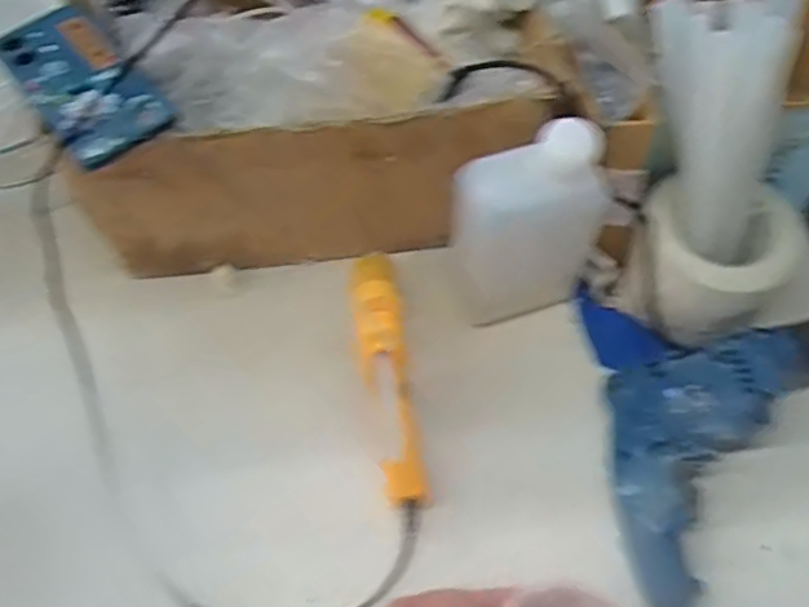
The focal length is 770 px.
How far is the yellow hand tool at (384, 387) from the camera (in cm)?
57.3
